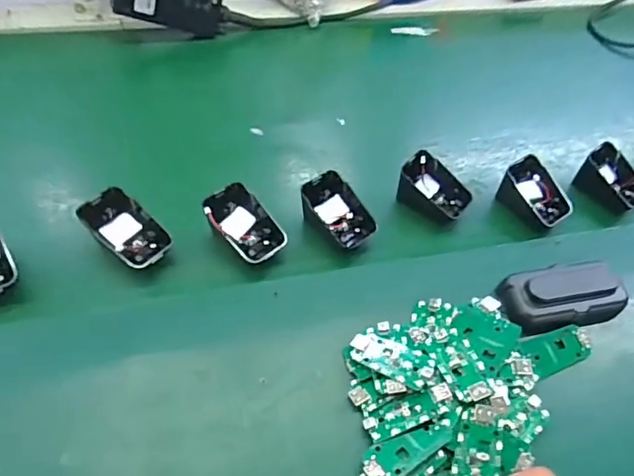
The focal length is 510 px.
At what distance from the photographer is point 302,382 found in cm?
36.8

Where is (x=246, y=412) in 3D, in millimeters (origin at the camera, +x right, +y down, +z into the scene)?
(-50, 125, 351)

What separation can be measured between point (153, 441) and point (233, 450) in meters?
0.06

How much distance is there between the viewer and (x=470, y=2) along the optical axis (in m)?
0.75

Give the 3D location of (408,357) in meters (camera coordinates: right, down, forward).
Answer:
(0.069, 0.091, 0.369)

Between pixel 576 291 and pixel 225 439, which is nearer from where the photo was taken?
pixel 225 439

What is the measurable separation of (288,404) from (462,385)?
12.6 cm

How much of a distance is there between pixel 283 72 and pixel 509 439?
1.929 ft

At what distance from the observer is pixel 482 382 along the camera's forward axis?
345 millimetres

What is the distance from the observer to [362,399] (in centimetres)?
35.6

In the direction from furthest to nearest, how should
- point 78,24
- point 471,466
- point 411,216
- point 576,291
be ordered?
point 78,24
point 411,216
point 576,291
point 471,466

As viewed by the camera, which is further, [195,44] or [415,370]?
[195,44]

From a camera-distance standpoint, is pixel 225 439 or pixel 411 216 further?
pixel 411 216

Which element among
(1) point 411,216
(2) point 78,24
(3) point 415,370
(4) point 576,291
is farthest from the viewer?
(2) point 78,24

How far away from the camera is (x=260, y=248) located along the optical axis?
443 millimetres

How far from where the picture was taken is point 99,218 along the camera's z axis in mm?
428

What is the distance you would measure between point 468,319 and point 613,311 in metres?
0.13

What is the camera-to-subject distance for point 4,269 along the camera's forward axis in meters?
0.40

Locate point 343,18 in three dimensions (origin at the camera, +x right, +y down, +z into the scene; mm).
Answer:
(37, -278, 713)

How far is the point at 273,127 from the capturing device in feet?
2.59

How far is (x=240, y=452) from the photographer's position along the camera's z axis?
340 mm

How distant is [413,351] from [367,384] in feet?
0.14

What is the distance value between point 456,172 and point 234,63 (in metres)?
0.35
